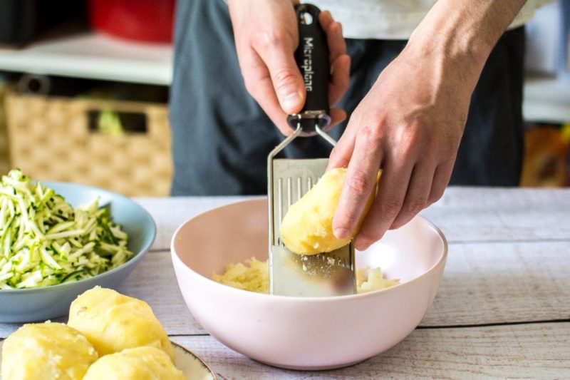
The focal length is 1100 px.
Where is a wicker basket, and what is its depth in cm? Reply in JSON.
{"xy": [85, 149], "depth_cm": 198.0}
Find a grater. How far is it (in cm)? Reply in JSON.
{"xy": [306, 177], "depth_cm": 97.0}
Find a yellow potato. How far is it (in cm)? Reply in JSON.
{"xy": [117, 322], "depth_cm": 82.9}
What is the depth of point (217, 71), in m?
1.394
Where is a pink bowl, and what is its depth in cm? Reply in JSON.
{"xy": [303, 316], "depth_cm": 85.9}
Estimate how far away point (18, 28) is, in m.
1.959
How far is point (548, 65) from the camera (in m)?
1.830
